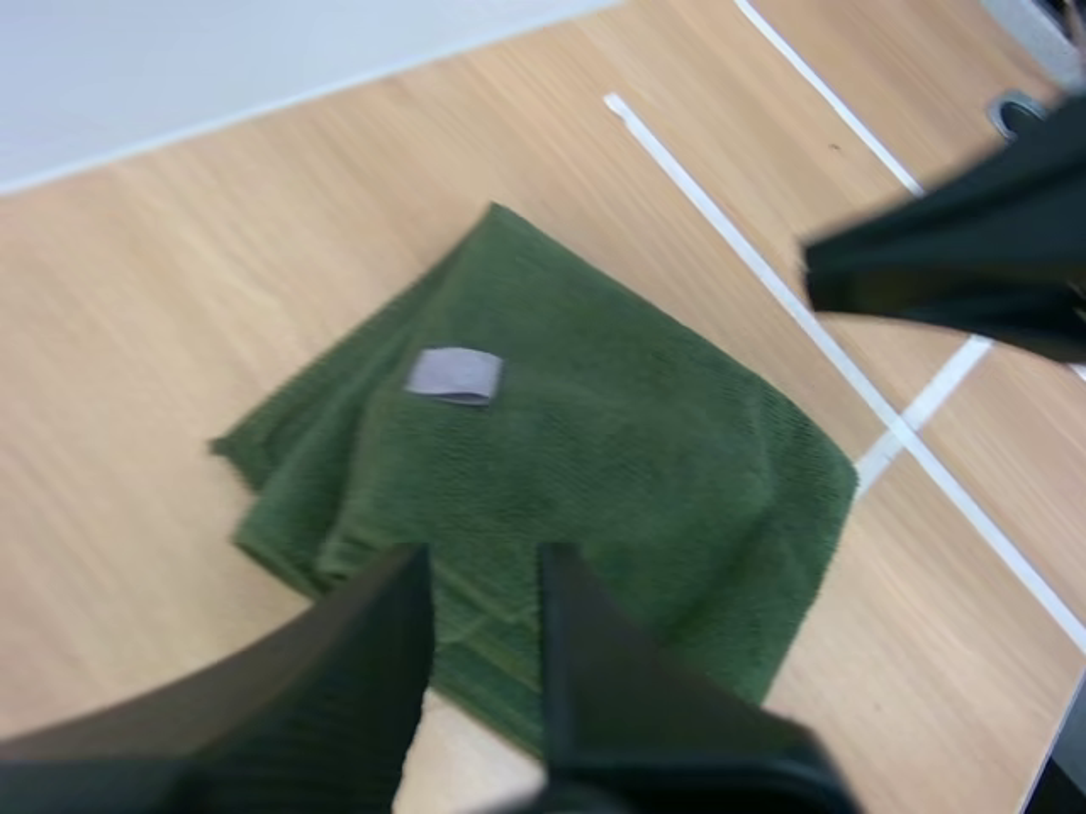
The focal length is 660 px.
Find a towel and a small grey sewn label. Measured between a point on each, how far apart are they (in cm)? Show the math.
Towel: at (623, 441), depth ≈ 25.7 cm
Small grey sewn label: at (450, 373), depth ≈ 24.6 cm
Difference in the image plane ≈ 7.1 cm
Depth difference = 25.7 - 24.6 = 1.1 cm
Total distance = sqrt(difference in the image plane^2 + depth difference^2) = sqrt(7.1^2 + 1.1^2) = 7.2 cm
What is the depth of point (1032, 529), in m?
0.341
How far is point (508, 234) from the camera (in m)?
0.289
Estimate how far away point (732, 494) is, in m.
0.264
